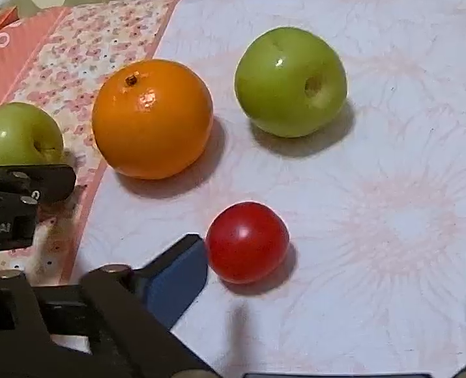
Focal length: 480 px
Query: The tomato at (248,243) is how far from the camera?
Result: approx. 0.185 metres
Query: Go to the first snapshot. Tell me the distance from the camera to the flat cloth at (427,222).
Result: approx. 0.196 metres
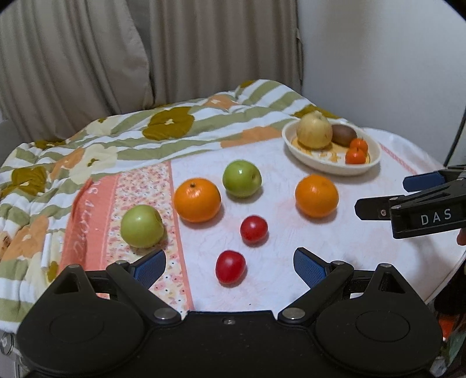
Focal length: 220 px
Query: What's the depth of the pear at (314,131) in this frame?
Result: approx. 0.355 metres
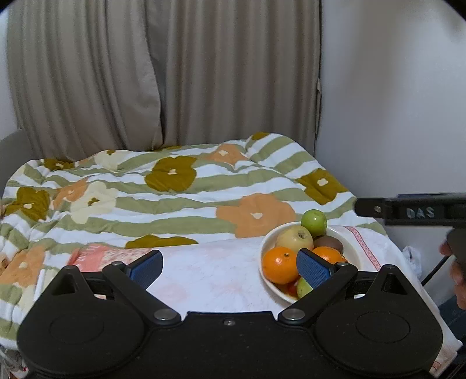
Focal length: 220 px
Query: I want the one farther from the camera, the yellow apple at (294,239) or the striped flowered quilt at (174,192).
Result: the striped flowered quilt
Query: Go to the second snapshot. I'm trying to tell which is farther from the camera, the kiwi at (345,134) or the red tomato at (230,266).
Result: the kiwi
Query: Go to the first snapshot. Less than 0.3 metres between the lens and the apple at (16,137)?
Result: yes
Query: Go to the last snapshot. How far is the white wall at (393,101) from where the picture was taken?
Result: approx. 0.677 metres
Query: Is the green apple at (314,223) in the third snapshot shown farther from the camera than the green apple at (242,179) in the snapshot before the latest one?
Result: yes
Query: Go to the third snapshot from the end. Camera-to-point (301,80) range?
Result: approx. 0.213 metres
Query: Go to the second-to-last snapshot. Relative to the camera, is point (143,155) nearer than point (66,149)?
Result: yes
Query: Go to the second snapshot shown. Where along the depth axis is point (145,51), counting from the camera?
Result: approx. 0.909 metres
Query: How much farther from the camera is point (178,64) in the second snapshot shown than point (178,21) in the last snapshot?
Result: 0.241 metres
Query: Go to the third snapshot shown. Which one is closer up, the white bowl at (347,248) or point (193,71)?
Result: the white bowl at (347,248)
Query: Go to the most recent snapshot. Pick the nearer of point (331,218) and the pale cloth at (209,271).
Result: the pale cloth at (209,271)
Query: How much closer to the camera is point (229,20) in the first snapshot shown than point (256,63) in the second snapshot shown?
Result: 0.945 metres
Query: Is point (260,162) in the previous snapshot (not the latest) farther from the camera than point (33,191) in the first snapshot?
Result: yes
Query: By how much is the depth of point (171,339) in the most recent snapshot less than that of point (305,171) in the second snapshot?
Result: 0.297 metres
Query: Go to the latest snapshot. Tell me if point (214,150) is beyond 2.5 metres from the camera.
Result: no
